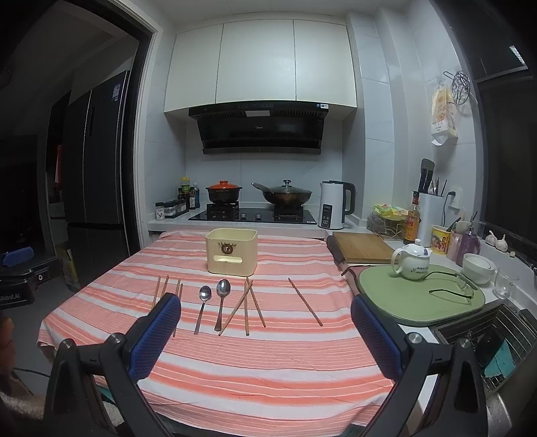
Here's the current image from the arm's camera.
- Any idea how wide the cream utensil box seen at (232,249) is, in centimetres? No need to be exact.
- 17 cm, roughly.
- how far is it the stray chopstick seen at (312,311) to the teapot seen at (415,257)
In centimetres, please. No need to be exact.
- About 32 cm.
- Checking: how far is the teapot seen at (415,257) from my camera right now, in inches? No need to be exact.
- About 17 in from the camera.
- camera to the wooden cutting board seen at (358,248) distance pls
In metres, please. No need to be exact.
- 0.71 m from the camera.
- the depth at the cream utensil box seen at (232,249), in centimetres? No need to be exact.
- Roughly 65 cm from the viewpoint.
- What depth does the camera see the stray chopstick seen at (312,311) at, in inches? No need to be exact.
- 19 in from the camera.
